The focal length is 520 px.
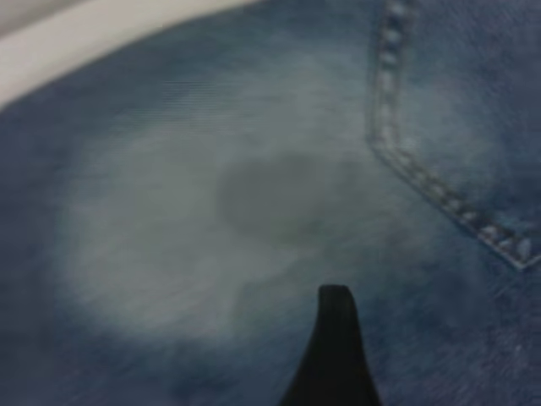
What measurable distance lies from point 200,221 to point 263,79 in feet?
0.22

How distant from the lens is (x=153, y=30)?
0.24m

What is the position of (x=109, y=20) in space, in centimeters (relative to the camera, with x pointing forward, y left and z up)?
(23.8, 7.6, 8.6)

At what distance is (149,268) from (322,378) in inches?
5.54

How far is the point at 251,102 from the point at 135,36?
0.207ft

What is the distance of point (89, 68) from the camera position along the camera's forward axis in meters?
0.23

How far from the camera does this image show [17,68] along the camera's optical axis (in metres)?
0.23

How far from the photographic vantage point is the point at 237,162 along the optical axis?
0.722 feet

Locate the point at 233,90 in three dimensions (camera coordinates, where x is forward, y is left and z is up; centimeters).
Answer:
(22.5, 1.8, 5.2)

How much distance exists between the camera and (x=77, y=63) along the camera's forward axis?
23.6 centimetres

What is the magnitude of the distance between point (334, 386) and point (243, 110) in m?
0.16

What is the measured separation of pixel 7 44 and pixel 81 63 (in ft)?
0.12

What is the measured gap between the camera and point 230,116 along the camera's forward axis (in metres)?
0.22

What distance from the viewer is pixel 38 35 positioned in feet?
0.78

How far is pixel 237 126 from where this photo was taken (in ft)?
0.73

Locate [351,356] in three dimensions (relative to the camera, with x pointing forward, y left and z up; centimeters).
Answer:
(9.4, -1.4, -2.7)

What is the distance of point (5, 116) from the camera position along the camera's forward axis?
22.2 cm

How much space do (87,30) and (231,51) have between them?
6.8cm
